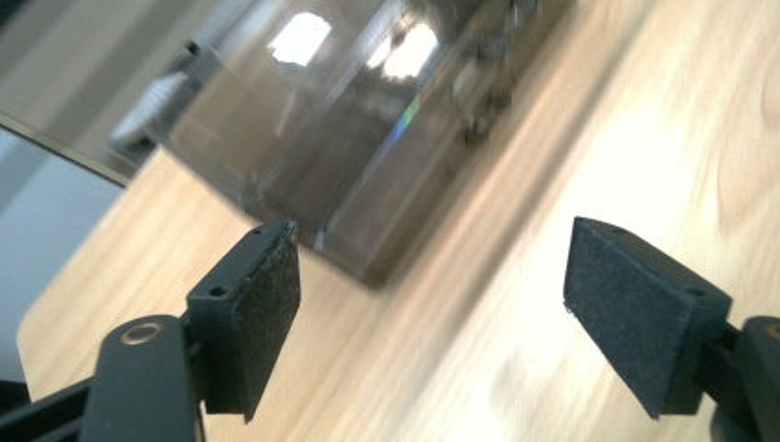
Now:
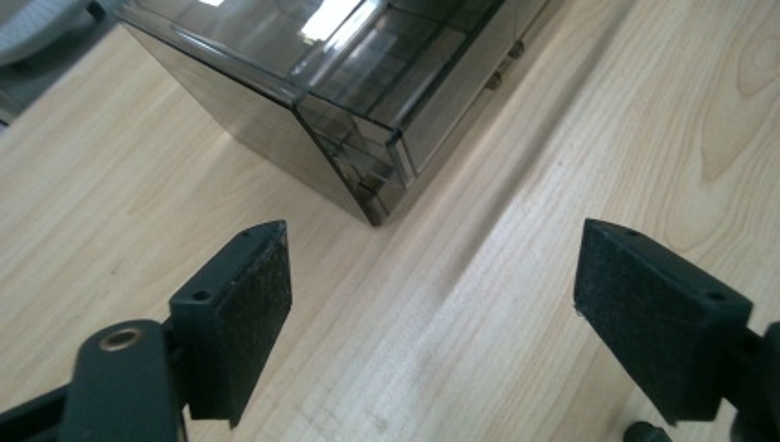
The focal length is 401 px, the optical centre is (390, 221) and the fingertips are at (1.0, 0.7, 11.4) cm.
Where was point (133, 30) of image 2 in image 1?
[168, 153]
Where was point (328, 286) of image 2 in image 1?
[333, 352]
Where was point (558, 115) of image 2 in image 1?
[555, 162]
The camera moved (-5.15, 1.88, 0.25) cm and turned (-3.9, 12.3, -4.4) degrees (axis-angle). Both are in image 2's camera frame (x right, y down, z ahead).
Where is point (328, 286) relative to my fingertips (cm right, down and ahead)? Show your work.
Match in image 1: (333, 352)
Lens distortion: small
With the camera's turn undone = (333, 352) rotated by (3.9, -12.3, 4.4) degrees = (234, 321)
Parallax in x = 234 - 328 = -94 px
Pixels from centre = 234 - 390 = -156 px
Depth = (focal length × move right - pixels from centre × move ahead) / parallax = (401 × (-5.15) - (-156) × 0.25) / (-94) = (-2065.15 - (-39)) / (-94) = -2026.15 / (-94) = 21.6 cm
Right of the camera = (x - centre x) × depth / focal length = (328 - 390) × 21.6 / 401 = -3.3 cm
Down from the camera = (y - centre y) × depth / focal length = (286 - 221) × 21.6 / 401 = 3.5 cm
Offset = (right, down, depth) - fingertips = (-3.3, 3.5, 21.6) - (1.0, 0.7, 11.4) = (-4.3, 2.8, 10.2) cm
Would the fingertips close on that exact spot? no
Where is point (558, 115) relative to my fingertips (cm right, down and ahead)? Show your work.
Match in image 1: (555, 162)
Lens distortion: small
With the camera's turn undone = (555, 162) rotated by (3.9, -12.3, 4.4) degrees = (467, 147)
Parallax in x = 467 - 558 = -91 px
Pixels from centre = 467 - 390 = 77 px
Depth = (focal length × move right - pixels from centre × move ahead) / parallax = (401 × (-5.15) - 77 × 0.25) / (-91) = (-2065.15 - 19.25) / (-91) = -2084.4 / (-91) = 22.9 cm
Right of the camera = (x - centre x) × depth / focal length = (558 - 390) × 22.9 / 401 = 9.6 cm
Down from the camera = (y - centre y) × depth / focal length = (115 - 221) × 22.9 / 401 = -6.1 cm
Offset = (right, down, depth) - fingertips = (9.6, -6.1, 22.9) - (1.0, 0.7, 11.4) = (8.6, -6.8, 11.5) cm
Would the fingertips close on that exact spot? no
